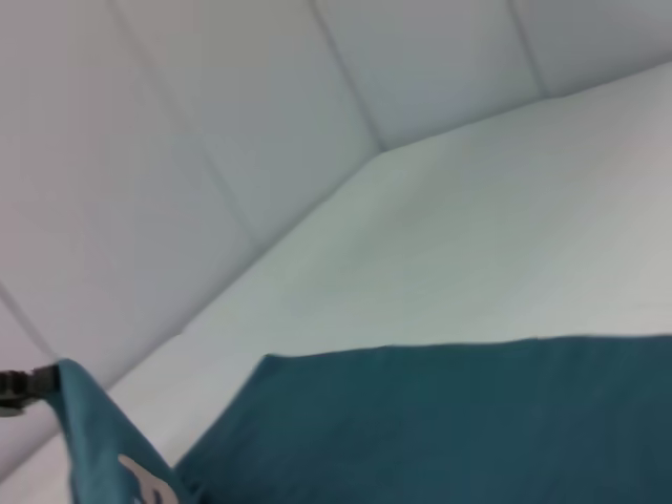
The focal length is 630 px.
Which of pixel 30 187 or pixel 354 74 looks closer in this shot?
pixel 30 187

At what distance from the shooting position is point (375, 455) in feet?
1.55

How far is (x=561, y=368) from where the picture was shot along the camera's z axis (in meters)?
0.46

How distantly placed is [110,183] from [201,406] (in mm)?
419

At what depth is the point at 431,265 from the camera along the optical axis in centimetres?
72.3

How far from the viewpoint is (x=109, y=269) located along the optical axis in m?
0.95

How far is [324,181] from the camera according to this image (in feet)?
4.12

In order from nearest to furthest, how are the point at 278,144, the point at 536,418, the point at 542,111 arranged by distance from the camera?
the point at 536,418 → the point at 542,111 → the point at 278,144

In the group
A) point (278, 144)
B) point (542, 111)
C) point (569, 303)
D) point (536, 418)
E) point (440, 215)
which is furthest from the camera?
point (278, 144)

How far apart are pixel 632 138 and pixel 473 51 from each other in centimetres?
41.8

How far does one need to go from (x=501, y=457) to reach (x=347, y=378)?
0.687 feet

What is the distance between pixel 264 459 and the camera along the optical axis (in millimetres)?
543

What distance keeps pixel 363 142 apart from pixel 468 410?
93.2 centimetres

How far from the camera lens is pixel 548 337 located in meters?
0.49

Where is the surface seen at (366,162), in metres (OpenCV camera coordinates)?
(0.052, -0.195, 1.332)

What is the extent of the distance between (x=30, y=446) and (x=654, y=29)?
1.03m

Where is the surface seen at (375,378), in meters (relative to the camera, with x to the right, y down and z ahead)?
(0.030, 0.110, 0.569)

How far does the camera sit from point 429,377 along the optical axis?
20.79 inches

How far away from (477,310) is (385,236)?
0.31 meters

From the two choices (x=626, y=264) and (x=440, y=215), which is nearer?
(x=626, y=264)

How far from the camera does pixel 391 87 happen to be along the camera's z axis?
1241 mm

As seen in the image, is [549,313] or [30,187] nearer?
[549,313]

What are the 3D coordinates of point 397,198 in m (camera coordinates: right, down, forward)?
(0.088, -0.089, 1.006)
